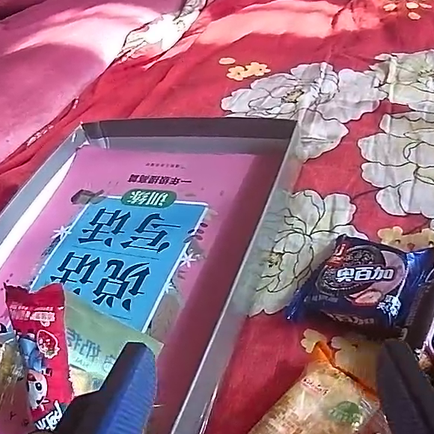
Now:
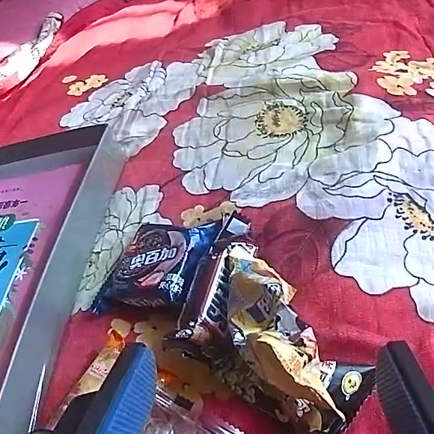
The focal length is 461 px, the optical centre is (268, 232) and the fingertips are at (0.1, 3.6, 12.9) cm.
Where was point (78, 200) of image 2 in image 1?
[272, 197]
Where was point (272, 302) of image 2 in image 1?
out of view
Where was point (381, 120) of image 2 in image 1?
out of view
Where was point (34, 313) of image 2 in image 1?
[227, 312]
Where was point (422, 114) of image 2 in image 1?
out of view
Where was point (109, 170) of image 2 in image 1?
[294, 170]
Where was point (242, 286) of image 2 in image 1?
out of view
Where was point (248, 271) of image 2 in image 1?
out of view
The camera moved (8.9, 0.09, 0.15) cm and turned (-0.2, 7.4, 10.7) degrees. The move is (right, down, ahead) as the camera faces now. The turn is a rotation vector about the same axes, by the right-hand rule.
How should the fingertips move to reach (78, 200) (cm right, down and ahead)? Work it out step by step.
Same point in image 1: (272, 197)
Lens distortion: too large to triangulate
Depth by eye ≈ 29.3 cm
Right of the camera ≈ -12.9 cm
Down from the camera ≈ -2.2 cm
Offset = (right, down, depth) - fingertips = (-12.9, -2.2, 29.3) - (0.1, 3.6, 12.9) = (-13.0, -5.8, 16.4) cm
If I closed now, would that point be between the fingertips? no
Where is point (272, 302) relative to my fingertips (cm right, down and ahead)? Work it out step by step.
Same point in image 1: out of view, so can't triangulate
Depth by eye ≈ 18.7 cm
Right of the camera = (x - centre x) * depth / focal length = (272 - 268) * 18.7 / 461 = 0.2 cm
Down from the camera = (y - centre y) * depth / focal length = (302 - 232) * 18.7 / 461 = 2.8 cm
Offset = (right, down, depth) - fingertips = (0.2, 2.8, 18.7) - (0.1, 3.6, 12.9) = (0.1, -0.8, 5.8) cm
If I closed now, would that point be between the fingertips? no
